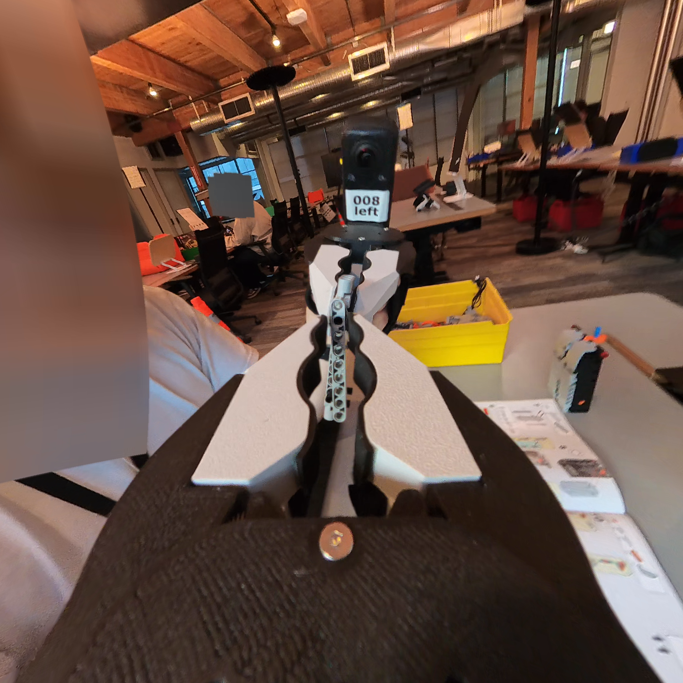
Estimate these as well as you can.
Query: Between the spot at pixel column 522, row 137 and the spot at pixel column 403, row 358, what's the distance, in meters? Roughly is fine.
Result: 5.04 meters
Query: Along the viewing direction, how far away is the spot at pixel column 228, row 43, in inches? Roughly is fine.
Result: 170 inches
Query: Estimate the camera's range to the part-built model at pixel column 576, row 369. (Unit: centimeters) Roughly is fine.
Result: 40 centimeters
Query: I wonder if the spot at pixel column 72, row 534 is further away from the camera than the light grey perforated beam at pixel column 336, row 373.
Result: yep
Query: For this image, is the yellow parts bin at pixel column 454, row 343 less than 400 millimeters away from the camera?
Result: nope
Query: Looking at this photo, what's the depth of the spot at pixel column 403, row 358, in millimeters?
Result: 101 millimeters
